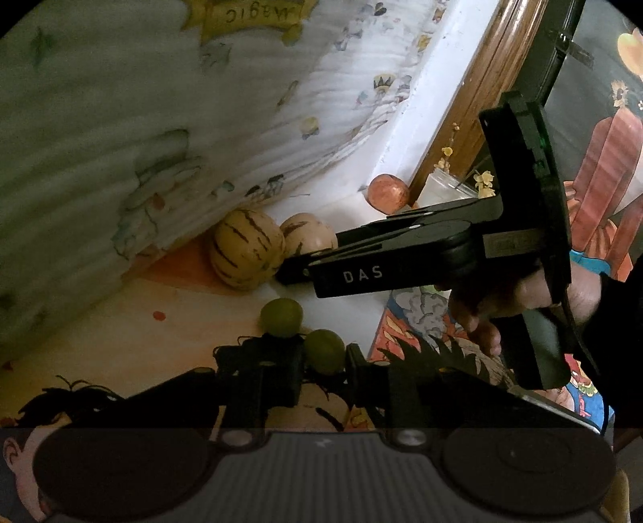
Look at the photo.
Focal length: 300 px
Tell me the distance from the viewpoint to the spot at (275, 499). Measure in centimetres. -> 4.1 cm
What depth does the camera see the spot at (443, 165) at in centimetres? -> 37.5 cm
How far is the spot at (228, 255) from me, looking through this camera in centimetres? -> 16.7 cm
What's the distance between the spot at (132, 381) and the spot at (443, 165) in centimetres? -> 42.2 cm
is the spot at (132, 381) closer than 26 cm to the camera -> yes
